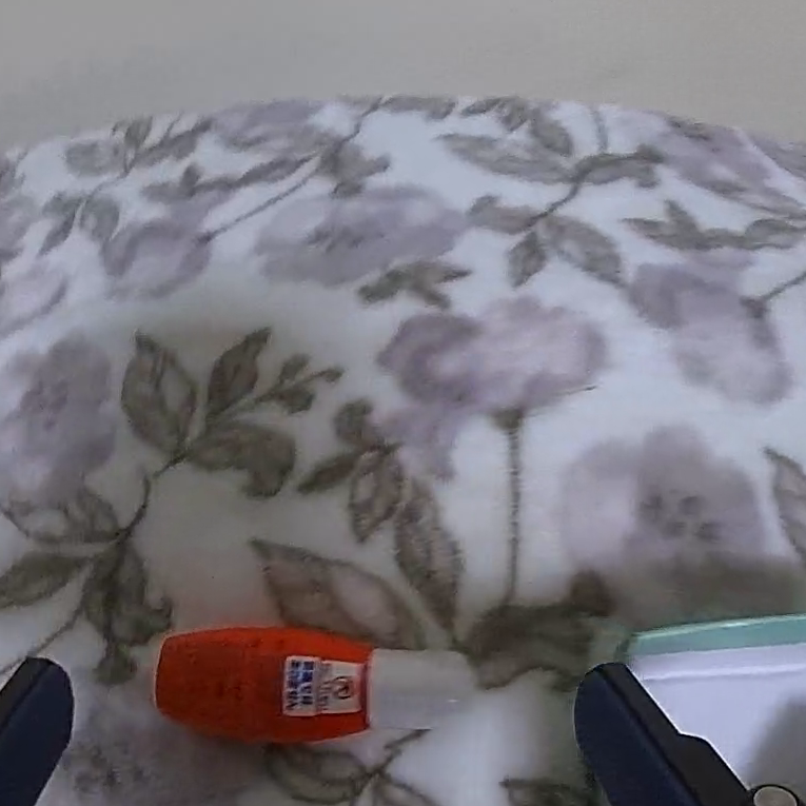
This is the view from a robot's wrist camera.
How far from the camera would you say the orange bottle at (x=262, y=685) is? Roughly 14.2 centimetres
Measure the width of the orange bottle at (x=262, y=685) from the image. Roughly 2.6 centimetres
